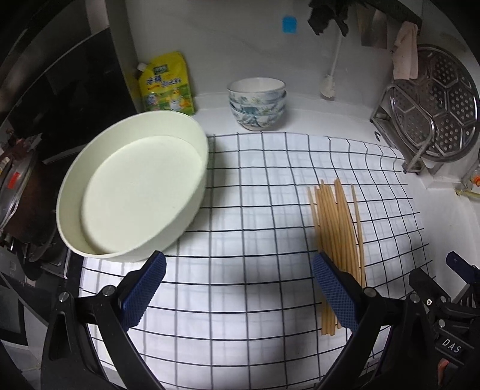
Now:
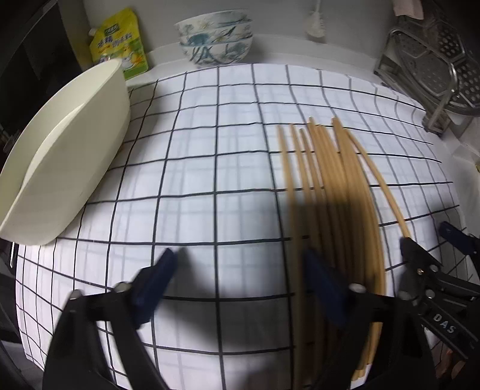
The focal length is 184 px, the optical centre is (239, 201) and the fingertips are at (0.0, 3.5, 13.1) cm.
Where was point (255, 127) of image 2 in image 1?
[291, 188]
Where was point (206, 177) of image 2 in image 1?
[268, 219]
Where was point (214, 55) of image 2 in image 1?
[259, 122]
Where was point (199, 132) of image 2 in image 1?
[258, 188]
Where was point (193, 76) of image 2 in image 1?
[244, 138]
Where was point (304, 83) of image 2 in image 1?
[319, 149]
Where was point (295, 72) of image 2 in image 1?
[313, 140]
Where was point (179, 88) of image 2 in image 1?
[235, 147]
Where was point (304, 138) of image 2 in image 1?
[318, 195]
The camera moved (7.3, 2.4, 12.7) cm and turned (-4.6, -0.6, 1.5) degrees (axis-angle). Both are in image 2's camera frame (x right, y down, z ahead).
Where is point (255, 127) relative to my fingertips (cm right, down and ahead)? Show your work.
In image 1: (291, 188)
Lens distortion: too large to triangulate
Depth ~ 17.3 cm
Right of the camera ~ 1.5 cm
Down from the camera ~ -7.3 cm
Offset = (right, down, depth) - fingertips = (1.5, -7.3, 17.3) - (0.0, 3.5, 13.1) = (1.5, -10.8, 4.2) cm
Between the fingers? no
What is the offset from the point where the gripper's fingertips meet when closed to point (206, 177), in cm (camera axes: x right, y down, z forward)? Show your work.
In image 1: (268, 219)
Lens distortion: small
Without the rotation = (268, 219) rotated by (4.6, 0.6, -1.5) degrees = (270, 203)
Shift in x = 270 - 206 = 64 px
Pixels from centre = 270 - 239 = 31 px
Depth = (focal length * move right - pixels from centre * move ahead) / shift = (184 * 7.3 - 31 * 12.7) / 64 = (1343.2 - 393.7) / 64 = 949.5 / 64 = 14.8 cm
Right of the camera ~ -2.8 cm
Down from the camera ~ -2.0 cm
Offset = (right, down, depth) - fingertips = (-2.8, -2.0, 14.8) - (0.0, 3.5, 13.1) = (-2.8, -5.5, 1.7) cm
Between the fingers? no
